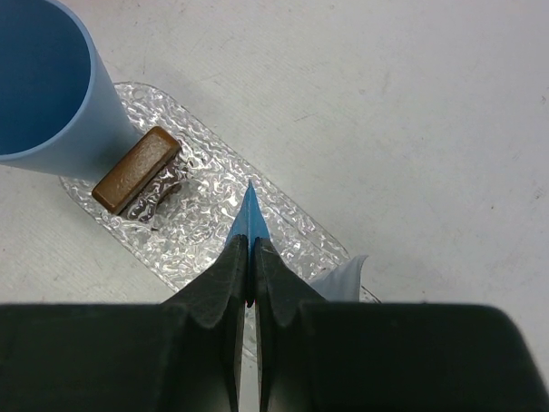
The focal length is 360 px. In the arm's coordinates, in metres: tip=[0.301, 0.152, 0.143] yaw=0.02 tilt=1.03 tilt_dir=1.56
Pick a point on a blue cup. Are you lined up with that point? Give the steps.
Blue cup: pixel (45, 111)
Spot straight below the gripper: (249, 246)
Offset right in the picture ≈ -0.144 m
Offset up in the picture ≈ 0.099 m
Picture right, in the arm's axes = (cos(yaw), sin(yaw)) = (cos(0.02), sin(0.02)) = (1.000, 0.020)
Picture up, in the arm's axes = (-sin(yaw), cos(yaw)) = (-0.020, 1.000)
Move = offset right × picture right + offset up × picture up = -0.144 × (1.000, 0.020) + 0.099 × (-0.020, 1.000) = (-0.146, 0.096) m
Target = tip + move = (0.301, 0.152) + (-0.146, 0.096) = (0.155, 0.248) m
Length of the move = √((-0.146)² + 0.096²) = 0.175 m
Lined up (within 0.02 m)? 0.175 ≥ 0.02, so no
